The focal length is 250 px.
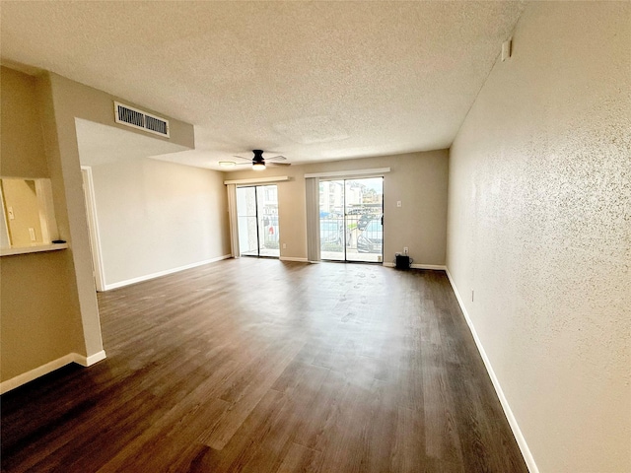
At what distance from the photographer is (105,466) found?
1293 millimetres

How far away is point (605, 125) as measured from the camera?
0.81m

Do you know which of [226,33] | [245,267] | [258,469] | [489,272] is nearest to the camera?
[258,469]

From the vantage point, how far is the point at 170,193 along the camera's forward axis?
5.39 meters

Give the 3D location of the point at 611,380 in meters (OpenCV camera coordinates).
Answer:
(0.89, 0.43, 0.76)

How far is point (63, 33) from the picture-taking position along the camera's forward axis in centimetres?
153

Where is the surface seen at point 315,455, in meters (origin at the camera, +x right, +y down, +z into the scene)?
(0.00, 1.16, 1.33)

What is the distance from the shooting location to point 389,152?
5.01 meters

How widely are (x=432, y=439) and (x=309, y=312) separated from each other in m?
1.91

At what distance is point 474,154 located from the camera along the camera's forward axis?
265cm

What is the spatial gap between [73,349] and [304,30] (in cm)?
317

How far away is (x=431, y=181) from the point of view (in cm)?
505

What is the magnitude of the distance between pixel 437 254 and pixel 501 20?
4269 millimetres

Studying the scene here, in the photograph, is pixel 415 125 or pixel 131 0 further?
pixel 415 125

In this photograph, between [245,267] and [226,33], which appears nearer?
[226,33]

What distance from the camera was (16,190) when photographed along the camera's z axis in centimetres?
219

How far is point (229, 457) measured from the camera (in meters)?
1.33

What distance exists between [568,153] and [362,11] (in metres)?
1.25

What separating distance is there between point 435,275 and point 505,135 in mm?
3492

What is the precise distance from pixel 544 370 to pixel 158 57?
2.93m

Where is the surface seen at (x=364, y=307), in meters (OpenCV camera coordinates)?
(0.64, 0.93, 3.28)

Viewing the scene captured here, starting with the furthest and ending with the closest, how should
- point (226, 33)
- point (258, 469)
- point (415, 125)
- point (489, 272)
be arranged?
point (415, 125) > point (489, 272) > point (226, 33) > point (258, 469)
